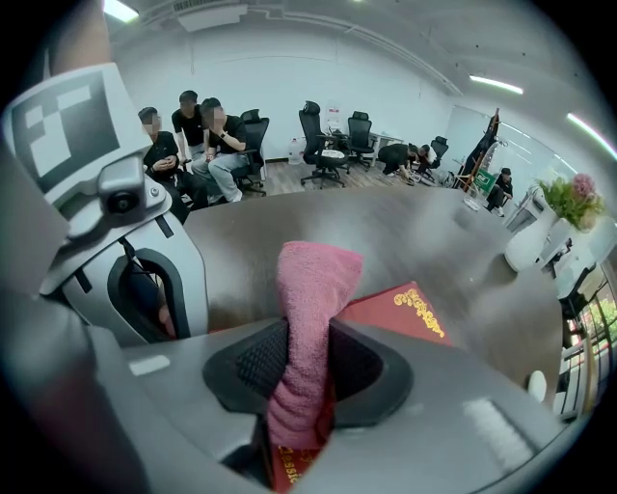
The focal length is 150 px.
Depth estimate for the pink cloth near (313, 281), please.
A. 0.2 m
B. 0.1 m
B
Does the spot at (191, 335) fall at a range of less than 0.2 m from the camera?
A. No
B. Yes
B
Camera distance of the spot at (190, 193)?
A. 1.1 m
B. 2.1 m
C. 0.6 m
A
How much distance separates the camera from the spot at (421, 284)?
A. 0.6 m
B. 0.3 m
C. 0.2 m
C
How far from the camera would you say the spot at (437, 180) is?
A. 2.6 m
B. 3.7 m
A
Depth comparison between the spot at (348, 116) and the spot at (233, 170): which is farther?
A. the spot at (348, 116)
B. the spot at (233, 170)
A
What's the range from the camera to the spot at (299, 158)?
A. 0.9 m
B. 1.3 m
C. 1.9 m
D. 2.7 m
D
How far from the pink cloth near (313, 281) is the spot at (421, 284)?
A. 0.3 m
B. 0.2 m
B
